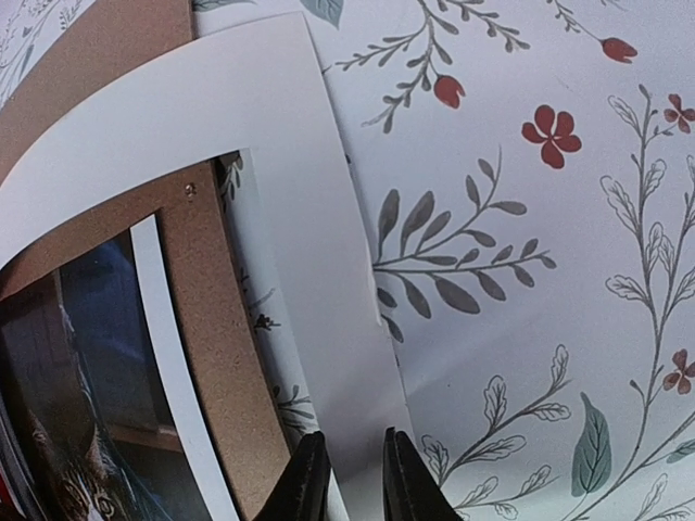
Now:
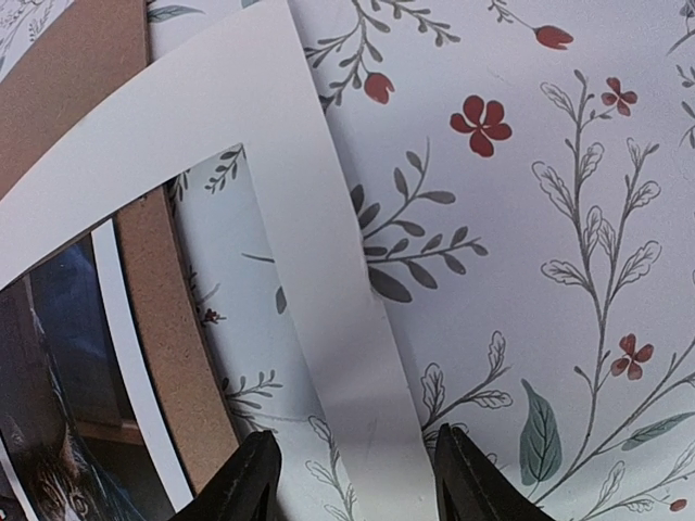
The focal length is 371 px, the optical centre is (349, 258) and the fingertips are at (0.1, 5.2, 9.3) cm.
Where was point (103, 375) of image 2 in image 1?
[140, 377]
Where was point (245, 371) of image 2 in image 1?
[299, 380]
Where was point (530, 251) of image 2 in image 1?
[596, 265]
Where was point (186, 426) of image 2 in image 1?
[232, 434]
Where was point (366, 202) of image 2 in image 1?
[436, 209]
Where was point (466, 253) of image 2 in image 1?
[535, 265]
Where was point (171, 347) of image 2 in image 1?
[219, 353]
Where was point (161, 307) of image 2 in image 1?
[209, 310]
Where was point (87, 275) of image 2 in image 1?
[124, 272]
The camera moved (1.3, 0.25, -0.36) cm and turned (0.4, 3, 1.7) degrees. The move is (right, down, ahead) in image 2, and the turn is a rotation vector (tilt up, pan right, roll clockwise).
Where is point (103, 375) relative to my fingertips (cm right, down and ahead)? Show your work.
Match in image 1: (140, 377)
Lens distortion: too large to triangulate
Depth by eye ≈ 12.0 cm
Right of the camera ≈ -9.8 cm
Down from the camera ≈ 4.7 cm
Offset = (right, down, depth) - fingertips = (-9.8, 4.7, 12.0) - (0.1, 5.2, 9.3) = (-9.9, -0.5, 2.7) cm
Between the fingers? no
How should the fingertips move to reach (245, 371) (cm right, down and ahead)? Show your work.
Match in image 1: (299, 380)
Lens distortion: too large to triangulate
Depth by eye ≈ 10.9 cm
Right of the camera ≈ -3.2 cm
Down from the camera ≈ 3.5 cm
Offset = (right, down, depth) - fingertips = (-3.2, 3.5, 10.9) - (0.1, 5.2, 9.3) = (-3.3, -1.7, 1.6) cm
Between the fingers? no
